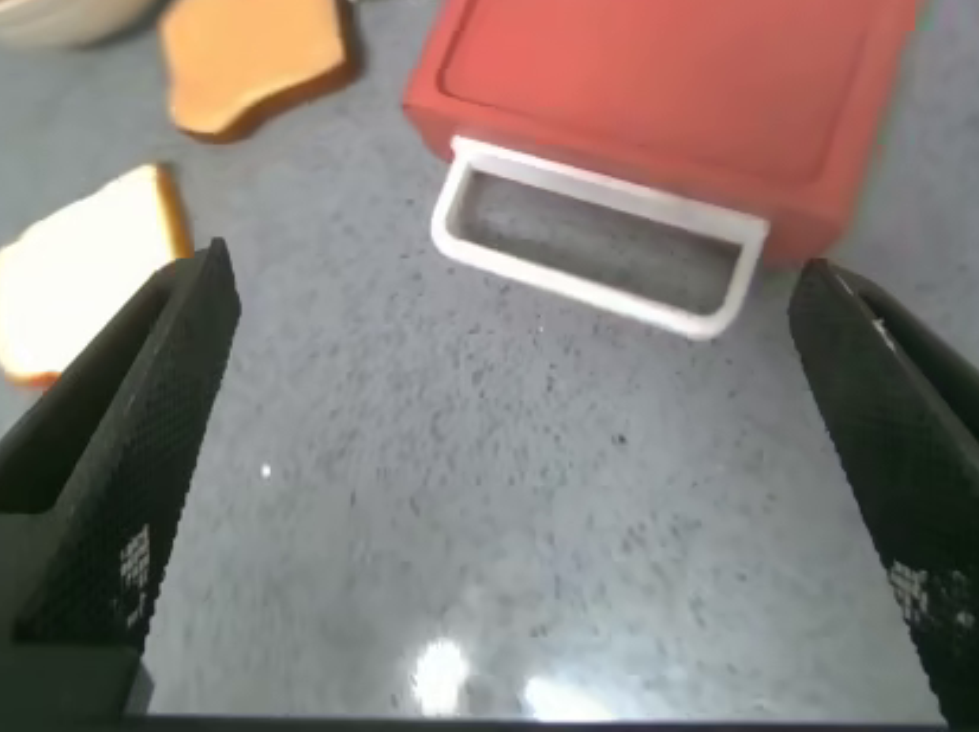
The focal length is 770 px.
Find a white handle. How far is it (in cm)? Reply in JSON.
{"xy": [709, 221], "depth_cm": 33.8}
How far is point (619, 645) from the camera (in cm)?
35.6
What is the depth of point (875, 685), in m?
0.328
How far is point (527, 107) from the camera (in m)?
0.342
